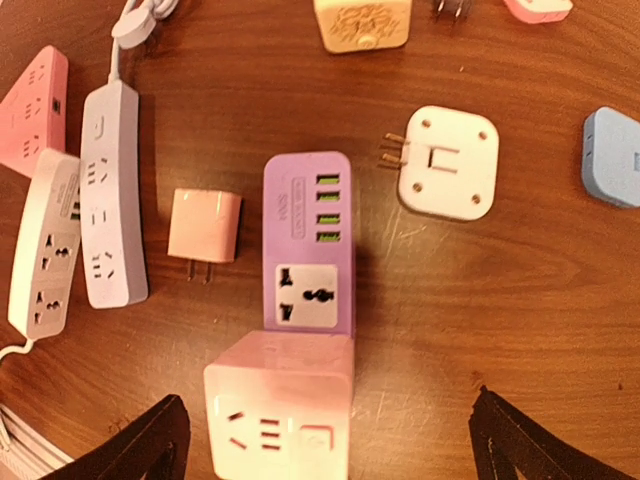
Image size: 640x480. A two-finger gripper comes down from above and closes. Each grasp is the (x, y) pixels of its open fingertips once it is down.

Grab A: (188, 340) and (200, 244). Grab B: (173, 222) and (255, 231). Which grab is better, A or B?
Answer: B

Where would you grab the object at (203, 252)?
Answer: [[210, 285], [215, 168]]

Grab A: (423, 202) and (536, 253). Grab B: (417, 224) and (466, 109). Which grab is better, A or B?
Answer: B

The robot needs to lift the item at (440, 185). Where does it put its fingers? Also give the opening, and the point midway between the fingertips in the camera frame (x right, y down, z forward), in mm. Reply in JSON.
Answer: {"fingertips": [[384, 154], [505, 178]], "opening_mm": 80, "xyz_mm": [75, -44, 198]}

